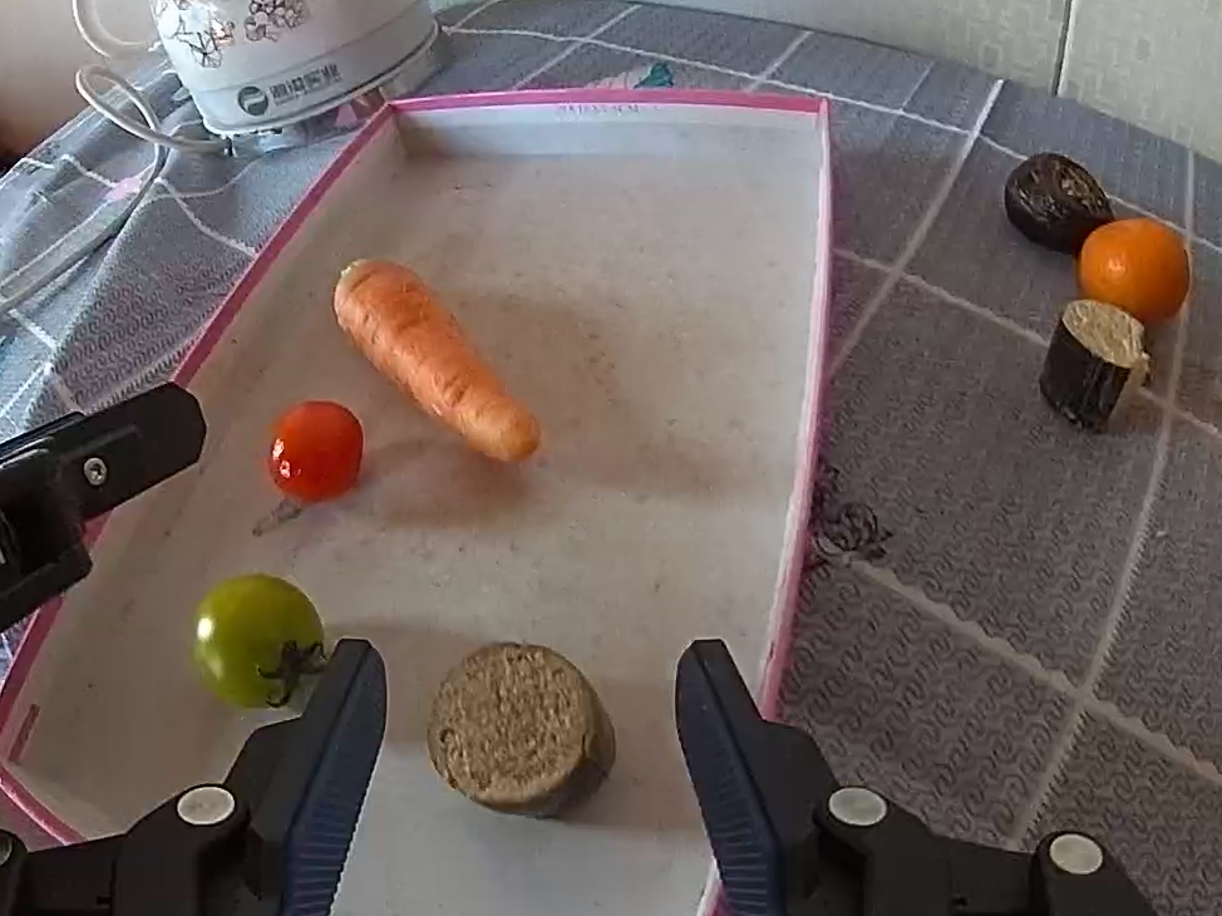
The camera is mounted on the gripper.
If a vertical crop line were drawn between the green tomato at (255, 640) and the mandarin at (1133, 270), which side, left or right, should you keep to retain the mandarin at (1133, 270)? right
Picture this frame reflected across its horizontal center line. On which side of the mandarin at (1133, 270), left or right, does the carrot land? left
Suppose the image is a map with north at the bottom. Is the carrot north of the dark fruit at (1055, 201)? yes
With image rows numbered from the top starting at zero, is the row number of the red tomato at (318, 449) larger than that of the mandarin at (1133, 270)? yes
